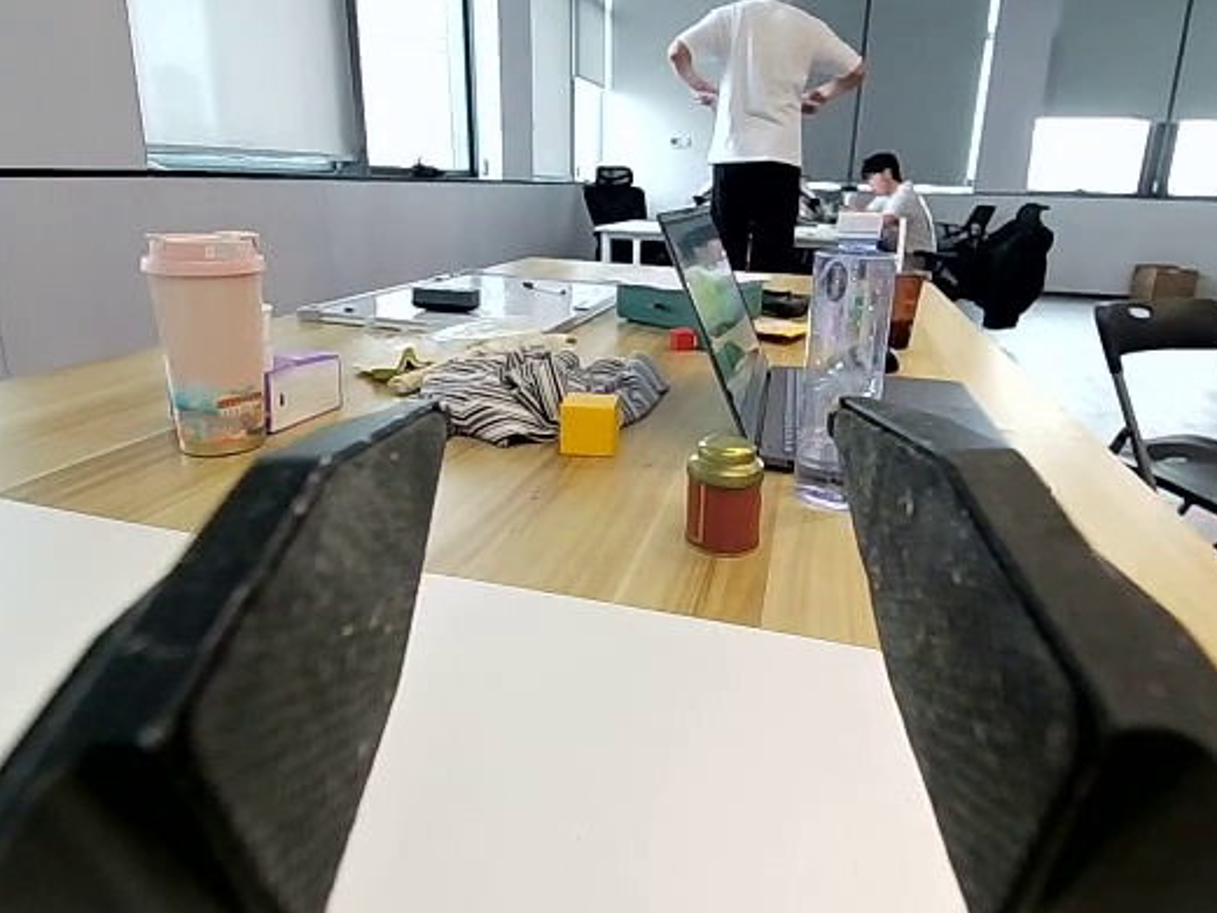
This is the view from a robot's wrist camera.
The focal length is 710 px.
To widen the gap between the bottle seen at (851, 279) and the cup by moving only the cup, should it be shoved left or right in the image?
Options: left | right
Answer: left
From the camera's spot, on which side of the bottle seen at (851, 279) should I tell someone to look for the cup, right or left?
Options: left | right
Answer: left
